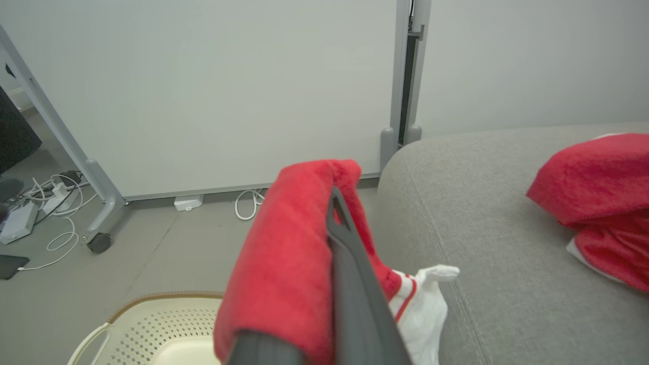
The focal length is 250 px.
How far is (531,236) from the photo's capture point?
242mm

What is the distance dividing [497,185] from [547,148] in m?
0.138

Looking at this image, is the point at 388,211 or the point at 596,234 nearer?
the point at 596,234

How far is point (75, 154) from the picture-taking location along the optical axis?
762mm

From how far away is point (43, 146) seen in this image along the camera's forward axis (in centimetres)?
167.1

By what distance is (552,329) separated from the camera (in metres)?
0.180

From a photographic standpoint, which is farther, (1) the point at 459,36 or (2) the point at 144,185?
(2) the point at 144,185

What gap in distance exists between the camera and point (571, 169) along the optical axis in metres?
0.201

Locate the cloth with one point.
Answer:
(284, 264)

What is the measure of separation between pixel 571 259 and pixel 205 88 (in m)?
0.762

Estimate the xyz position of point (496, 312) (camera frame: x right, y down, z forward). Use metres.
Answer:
(0.149, 0.113, 0.205)

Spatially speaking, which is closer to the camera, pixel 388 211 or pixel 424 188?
pixel 424 188

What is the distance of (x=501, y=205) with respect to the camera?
283 mm

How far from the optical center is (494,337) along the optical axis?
0.194m

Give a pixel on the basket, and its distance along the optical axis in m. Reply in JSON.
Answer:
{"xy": [167, 325], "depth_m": 0.492}

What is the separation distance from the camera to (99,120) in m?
0.699

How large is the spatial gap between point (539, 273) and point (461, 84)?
0.583 metres

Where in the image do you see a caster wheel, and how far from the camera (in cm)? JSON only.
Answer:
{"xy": [99, 243], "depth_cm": 76.3}

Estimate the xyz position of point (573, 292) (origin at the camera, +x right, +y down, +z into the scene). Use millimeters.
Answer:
(210, 94, 193)

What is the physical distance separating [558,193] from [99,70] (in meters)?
0.933
